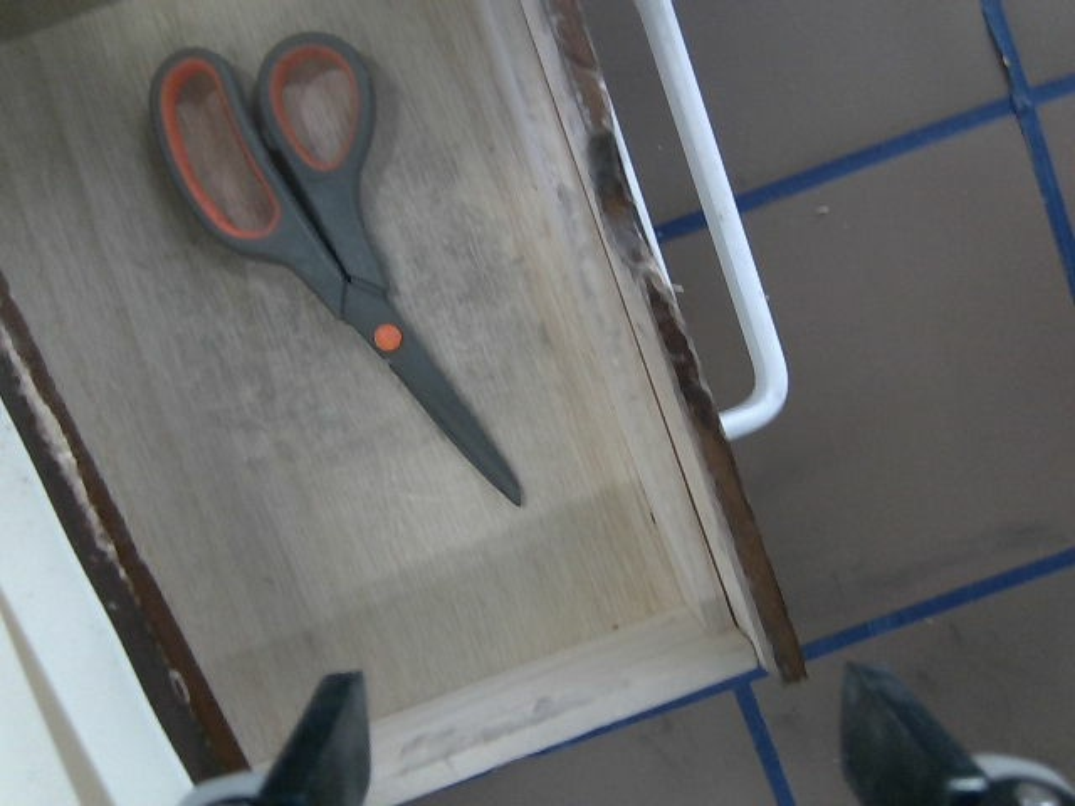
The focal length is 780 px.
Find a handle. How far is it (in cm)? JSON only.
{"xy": [219, 160], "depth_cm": 28.1}
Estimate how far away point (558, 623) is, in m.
0.303
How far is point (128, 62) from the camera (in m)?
0.276
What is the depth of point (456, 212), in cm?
28.9
